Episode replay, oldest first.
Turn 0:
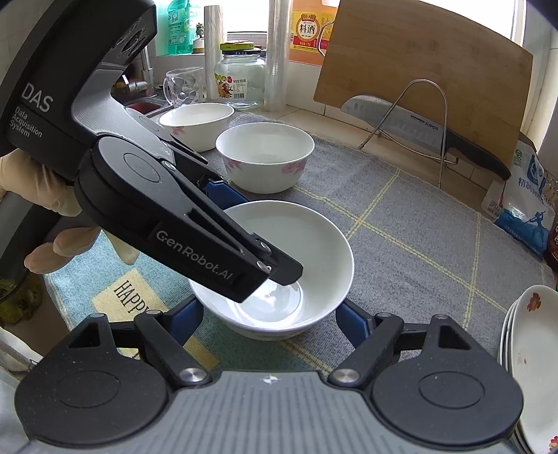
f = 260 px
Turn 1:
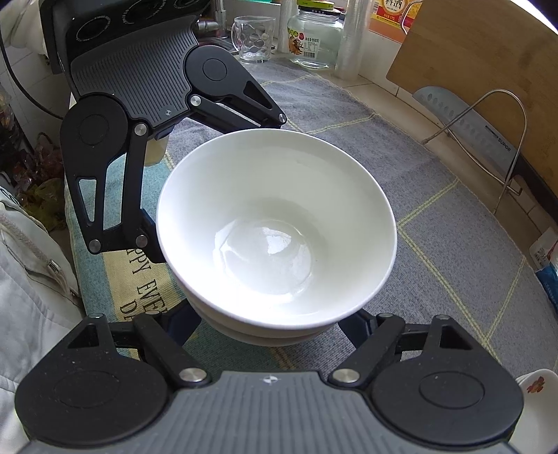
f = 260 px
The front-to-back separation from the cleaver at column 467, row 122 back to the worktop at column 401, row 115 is 10.7 centimeters.
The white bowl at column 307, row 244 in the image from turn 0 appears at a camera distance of 18.2 centimeters.
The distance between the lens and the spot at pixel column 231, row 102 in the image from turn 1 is 15.6 centimeters.
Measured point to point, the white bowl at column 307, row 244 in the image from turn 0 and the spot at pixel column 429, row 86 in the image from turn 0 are 34.3 centimeters apart.
